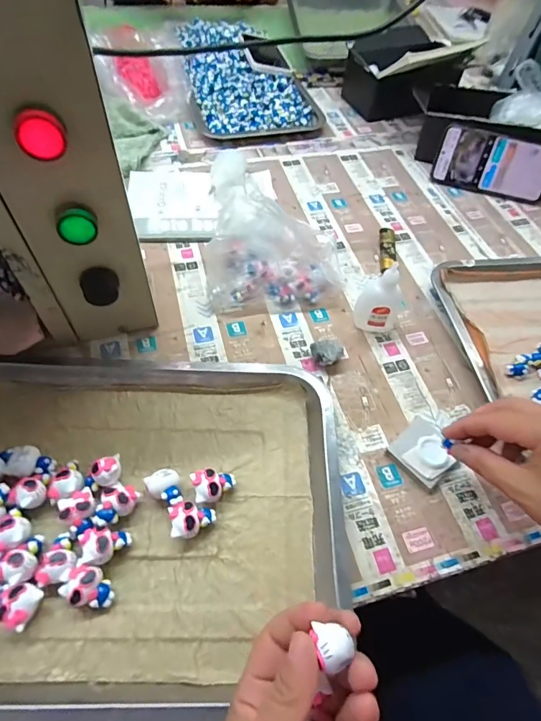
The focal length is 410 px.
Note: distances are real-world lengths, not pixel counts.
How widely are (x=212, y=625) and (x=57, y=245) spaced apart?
0.31 meters

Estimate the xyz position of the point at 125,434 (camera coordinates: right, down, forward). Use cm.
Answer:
(-12.9, 6.6, 36.4)

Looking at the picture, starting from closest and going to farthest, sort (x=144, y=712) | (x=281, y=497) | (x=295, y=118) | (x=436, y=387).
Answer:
1. (x=144, y=712)
2. (x=281, y=497)
3. (x=436, y=387)
4. (x=295, y=118)

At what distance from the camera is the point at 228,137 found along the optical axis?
2.082ft

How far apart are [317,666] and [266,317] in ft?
1.05

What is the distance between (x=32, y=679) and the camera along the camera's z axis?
0.861 ft

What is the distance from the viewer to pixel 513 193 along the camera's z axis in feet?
1.97

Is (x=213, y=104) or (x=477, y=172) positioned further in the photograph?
(x=213, y=104)

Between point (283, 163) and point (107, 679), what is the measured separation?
629mm

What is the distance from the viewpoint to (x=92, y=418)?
0.37 m

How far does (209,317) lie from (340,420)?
0.589ft

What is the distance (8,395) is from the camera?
14.47 inches

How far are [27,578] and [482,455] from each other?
0.34 meters

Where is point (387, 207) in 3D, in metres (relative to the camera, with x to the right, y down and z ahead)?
(0.165, -0.217, 0.579)

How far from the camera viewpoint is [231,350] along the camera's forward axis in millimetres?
426

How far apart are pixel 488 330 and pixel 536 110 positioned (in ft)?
1.11

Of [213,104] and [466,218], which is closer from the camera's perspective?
[466,218]

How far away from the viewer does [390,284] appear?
40.2 centimetres

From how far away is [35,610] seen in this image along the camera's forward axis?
279mm

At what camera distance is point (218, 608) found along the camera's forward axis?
29.6cm

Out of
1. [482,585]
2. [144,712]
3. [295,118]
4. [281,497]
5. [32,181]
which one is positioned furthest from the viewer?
[482,585]

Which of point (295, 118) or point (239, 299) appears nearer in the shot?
point (239, 299)

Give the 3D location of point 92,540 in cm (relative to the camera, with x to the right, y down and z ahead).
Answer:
(-12.8, 13.0, 29.4)
